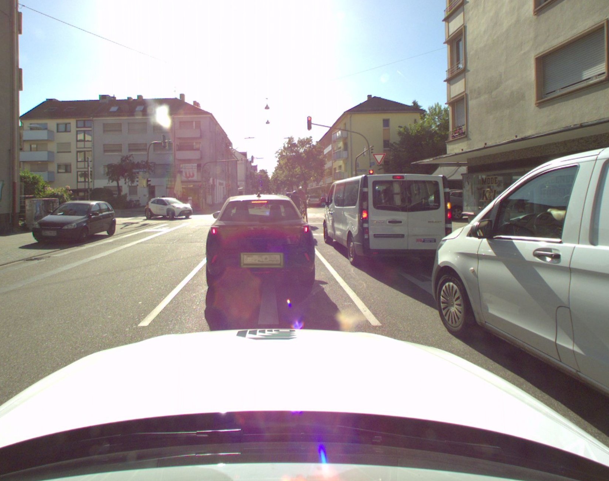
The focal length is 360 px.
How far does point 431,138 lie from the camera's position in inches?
1652

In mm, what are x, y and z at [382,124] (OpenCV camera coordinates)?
(10074, -15295, 47654)

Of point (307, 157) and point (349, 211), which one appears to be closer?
point (349, 211)

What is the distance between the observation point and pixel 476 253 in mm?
3792

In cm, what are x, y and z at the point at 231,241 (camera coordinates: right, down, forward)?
(-115, 1, 551)

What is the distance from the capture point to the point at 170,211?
24435mm

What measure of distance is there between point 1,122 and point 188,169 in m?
31.0

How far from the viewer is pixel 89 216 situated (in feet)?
40.3

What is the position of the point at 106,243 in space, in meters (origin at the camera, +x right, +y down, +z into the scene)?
(-6.81, 0.12, 11.69)

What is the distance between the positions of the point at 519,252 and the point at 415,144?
41.7 meters

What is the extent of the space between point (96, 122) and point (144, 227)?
35614mm

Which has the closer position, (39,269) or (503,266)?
(503,266)

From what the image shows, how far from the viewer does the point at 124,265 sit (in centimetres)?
787

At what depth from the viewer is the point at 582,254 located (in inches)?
103

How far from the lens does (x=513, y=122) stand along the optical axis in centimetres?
1257

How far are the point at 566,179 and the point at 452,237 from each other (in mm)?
1656

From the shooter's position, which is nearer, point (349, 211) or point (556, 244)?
point (556, 244)

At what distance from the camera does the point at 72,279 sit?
6.46m

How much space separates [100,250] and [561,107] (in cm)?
1377

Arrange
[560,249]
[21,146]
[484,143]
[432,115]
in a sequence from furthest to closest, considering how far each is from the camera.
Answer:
[432,115]
[21,146]
[484,143]
[560,249]

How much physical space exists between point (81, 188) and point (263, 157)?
26045 millimetres

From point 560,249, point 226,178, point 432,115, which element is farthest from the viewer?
point 226,178

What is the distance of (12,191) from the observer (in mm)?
13779
